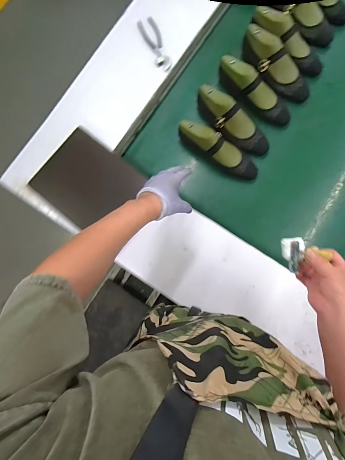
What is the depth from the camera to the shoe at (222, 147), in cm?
72.6
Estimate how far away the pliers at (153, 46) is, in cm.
75.6
